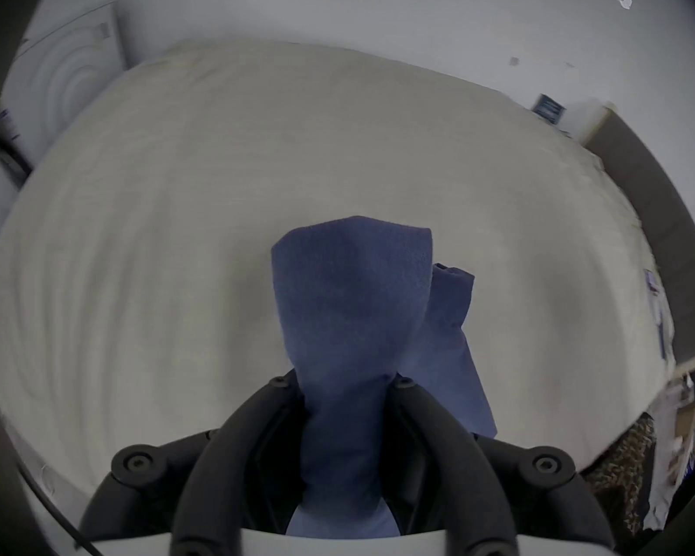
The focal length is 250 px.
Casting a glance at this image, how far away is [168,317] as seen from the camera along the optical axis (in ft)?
0.657

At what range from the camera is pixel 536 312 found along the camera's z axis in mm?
281

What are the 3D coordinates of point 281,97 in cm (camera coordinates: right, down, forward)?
(-12.4, -33.7, 37.0)

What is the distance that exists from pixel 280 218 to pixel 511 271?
312 millimetres

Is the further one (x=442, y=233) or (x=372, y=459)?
(x=442, y=233)

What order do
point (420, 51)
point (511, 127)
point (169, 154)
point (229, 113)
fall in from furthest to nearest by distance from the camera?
point (420, 51)
point (511, 127)
point (229, 113)
point (169, 154)

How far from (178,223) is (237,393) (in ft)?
0.646

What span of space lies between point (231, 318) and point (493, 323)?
0.938 feet

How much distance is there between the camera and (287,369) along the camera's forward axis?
0.679 ft

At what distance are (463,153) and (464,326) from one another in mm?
330

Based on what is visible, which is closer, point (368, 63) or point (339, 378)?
point (339, 378)

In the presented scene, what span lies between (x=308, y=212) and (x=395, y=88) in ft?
1.522

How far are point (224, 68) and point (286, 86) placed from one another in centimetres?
22.9

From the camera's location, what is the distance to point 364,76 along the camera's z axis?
1.574 ft

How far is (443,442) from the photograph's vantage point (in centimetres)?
5.7

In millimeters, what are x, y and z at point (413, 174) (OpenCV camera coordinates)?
(97, -150, 331)

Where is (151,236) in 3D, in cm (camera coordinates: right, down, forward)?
(-22.8, -4.5, 22.5)

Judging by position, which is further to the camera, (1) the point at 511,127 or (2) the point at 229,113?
(1) the point at 511,127

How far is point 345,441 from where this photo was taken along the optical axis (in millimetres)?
85

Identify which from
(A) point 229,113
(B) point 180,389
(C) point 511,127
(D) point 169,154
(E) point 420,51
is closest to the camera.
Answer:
(B) point 180,389

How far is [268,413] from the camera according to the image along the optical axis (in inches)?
2.93

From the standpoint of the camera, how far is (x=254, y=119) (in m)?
0.329

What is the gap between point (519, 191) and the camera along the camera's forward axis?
38.5cm
